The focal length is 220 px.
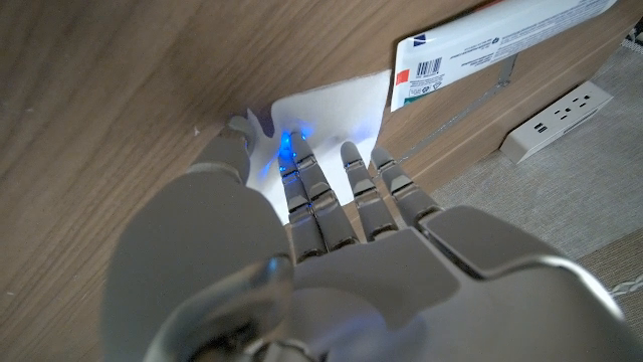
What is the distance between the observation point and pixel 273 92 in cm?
11.3

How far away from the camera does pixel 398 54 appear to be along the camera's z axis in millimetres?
128

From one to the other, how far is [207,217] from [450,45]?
0.16m

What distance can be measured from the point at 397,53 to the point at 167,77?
0.382 ft

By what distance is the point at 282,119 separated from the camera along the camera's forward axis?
126mm

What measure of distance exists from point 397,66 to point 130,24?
0.13m

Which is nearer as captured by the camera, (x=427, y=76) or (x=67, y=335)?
(x=427, y=76)

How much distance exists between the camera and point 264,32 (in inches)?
3.67

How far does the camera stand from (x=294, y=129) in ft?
0.44

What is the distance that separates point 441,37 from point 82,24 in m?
0.16

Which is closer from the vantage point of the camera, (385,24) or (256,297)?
(256,297)

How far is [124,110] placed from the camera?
0.300ft

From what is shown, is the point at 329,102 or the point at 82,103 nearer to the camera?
the point at 82,103

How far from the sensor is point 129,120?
9.4cm

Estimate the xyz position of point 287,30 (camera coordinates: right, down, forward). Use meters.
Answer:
(-0.012, -0.062, 0.096)

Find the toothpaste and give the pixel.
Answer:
[482, 45]

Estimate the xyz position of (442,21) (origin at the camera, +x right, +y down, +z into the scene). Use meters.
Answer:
(0.072, -0.086, 0.127)

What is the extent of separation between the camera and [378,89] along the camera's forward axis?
141 millimetres
